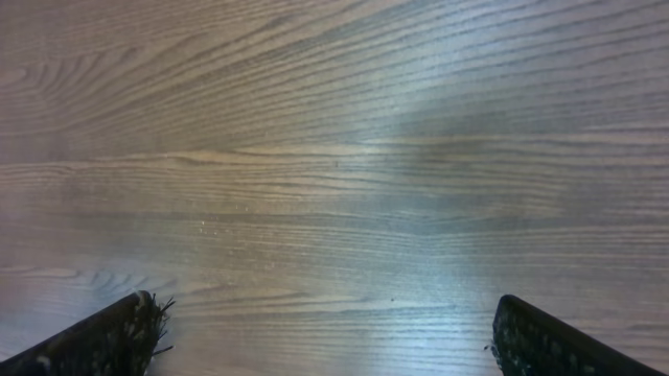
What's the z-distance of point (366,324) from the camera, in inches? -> Estimated at 14.2 in.
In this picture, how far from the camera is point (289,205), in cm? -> Around 35.5 cm.
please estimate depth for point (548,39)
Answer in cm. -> Maybe 25.2 cm.
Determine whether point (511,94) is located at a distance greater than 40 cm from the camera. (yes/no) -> no
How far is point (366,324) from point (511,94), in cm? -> About 26.2 cm apart.
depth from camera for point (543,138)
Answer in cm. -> Looks like 26.9 cm.
